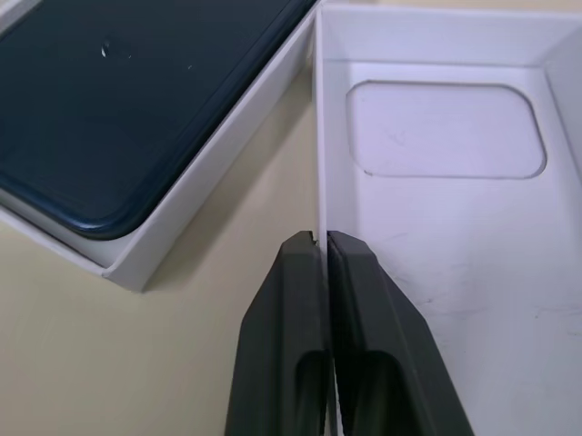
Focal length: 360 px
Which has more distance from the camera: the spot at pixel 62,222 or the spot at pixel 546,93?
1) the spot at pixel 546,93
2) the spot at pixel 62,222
1
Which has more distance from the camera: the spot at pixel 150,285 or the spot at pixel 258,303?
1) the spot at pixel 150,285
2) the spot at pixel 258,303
1
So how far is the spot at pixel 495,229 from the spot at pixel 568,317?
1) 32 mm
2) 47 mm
1
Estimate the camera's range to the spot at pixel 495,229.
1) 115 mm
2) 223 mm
1
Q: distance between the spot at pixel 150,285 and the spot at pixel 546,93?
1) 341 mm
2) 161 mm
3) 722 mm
2
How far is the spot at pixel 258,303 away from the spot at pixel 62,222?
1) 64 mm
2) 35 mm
1
